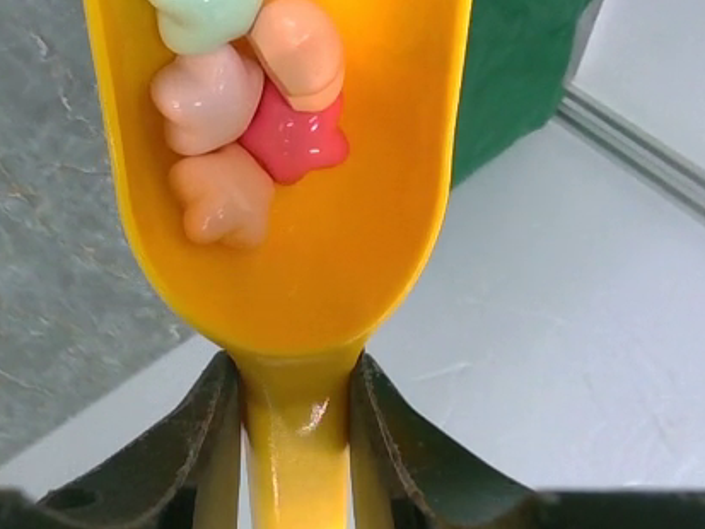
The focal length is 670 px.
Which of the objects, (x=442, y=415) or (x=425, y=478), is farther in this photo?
(x=442, y=415)

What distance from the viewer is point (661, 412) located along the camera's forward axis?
53.6 centimetres

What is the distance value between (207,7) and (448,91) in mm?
43

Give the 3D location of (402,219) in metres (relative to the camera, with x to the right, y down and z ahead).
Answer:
(0.009, -0.008, 0.126)

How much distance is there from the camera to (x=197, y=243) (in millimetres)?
122

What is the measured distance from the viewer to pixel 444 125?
0.392ft

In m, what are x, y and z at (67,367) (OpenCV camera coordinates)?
(-0.188, 0.068, 0.428)

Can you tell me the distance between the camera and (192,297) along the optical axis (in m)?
0.118

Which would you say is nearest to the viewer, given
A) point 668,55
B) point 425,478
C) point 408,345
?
point 425,478

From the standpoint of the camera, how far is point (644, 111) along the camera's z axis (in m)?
0.659

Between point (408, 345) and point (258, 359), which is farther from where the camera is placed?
point (408, 345)

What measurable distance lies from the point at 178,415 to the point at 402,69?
0.234 ft

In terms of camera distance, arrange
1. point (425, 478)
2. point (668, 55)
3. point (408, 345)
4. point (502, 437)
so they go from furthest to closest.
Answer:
point (668, 55) → point (408, 345) → point (502, 437) → point (425, 478)

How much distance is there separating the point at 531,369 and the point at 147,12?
1.626ft

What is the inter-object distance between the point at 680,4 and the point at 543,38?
14.3cm

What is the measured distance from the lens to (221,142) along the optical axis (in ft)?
0.394

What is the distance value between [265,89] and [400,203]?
3.3 centimetres

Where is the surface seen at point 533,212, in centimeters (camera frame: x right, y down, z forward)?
(17.0, -4.9, 64.4)

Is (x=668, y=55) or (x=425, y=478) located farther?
(x=668, y=55)

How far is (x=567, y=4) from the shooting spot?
509 mm

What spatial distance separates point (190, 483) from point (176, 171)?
62 mm

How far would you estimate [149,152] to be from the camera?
0.116 m

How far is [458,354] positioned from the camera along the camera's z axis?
1.825 ft
